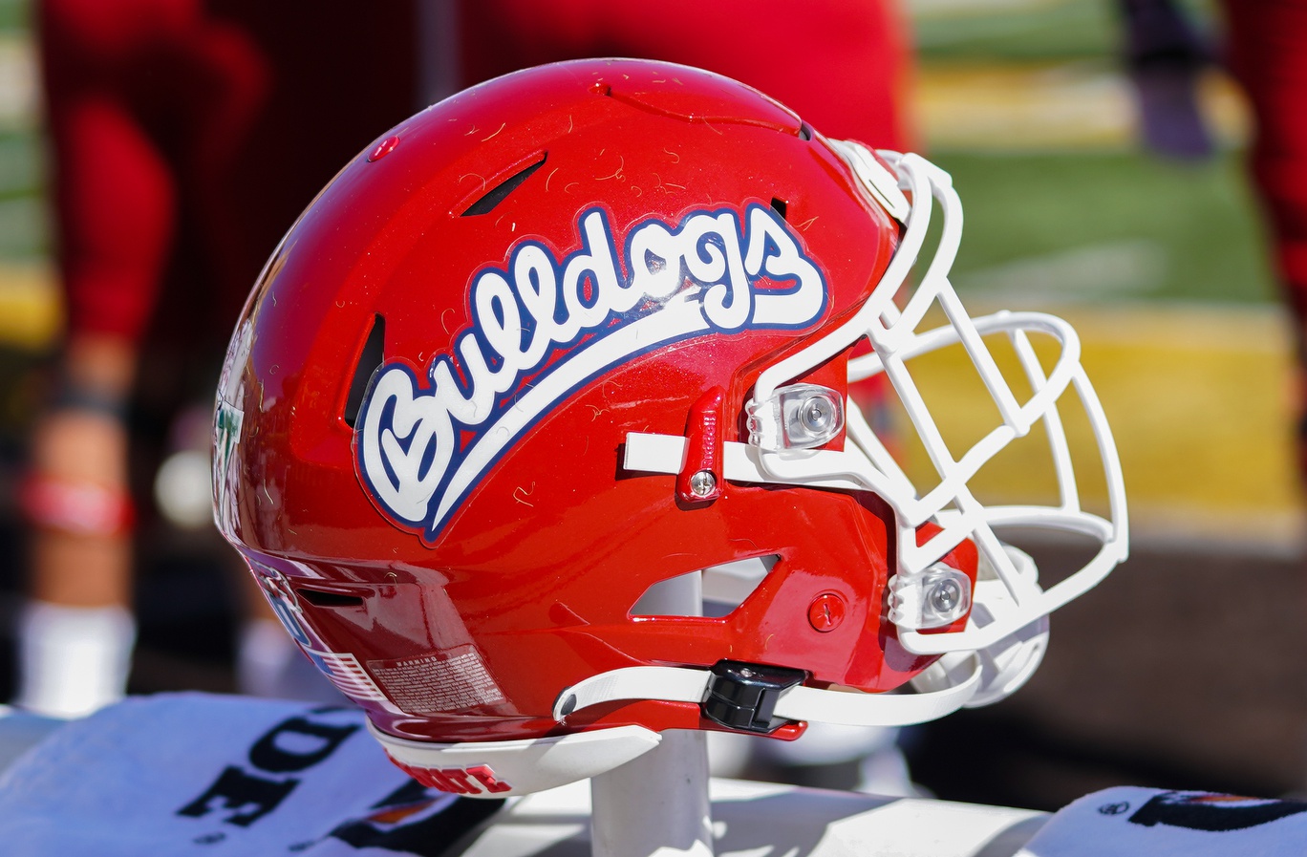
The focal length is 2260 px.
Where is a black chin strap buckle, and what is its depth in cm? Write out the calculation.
Position in the image: (748, 696)
Endpoints: (699, 704), (806, 676)
Size in the image = √((806 - 699)² + (704 - 676)²) = 111 px
Actual size ≈ 4.4 cm
Distance = focal length · actual size / size in the image = 2260 · 4.4 / 111 = 89.6 cm
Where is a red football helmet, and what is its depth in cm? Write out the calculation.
Position in the image: (626, 433)
Endpoints: (227, 374), (1123, 504)
Size in the image = √((1123 - 227)² + (504 - 374)²) = 905 px
Actual size ≈ 35.4 cm
Distance = focal length · actual size / size in the image = 2260 · 35.4 / 905 = 88.4 cm
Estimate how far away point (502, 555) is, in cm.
86.5
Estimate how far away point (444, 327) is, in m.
0.86
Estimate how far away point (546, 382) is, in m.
0.85
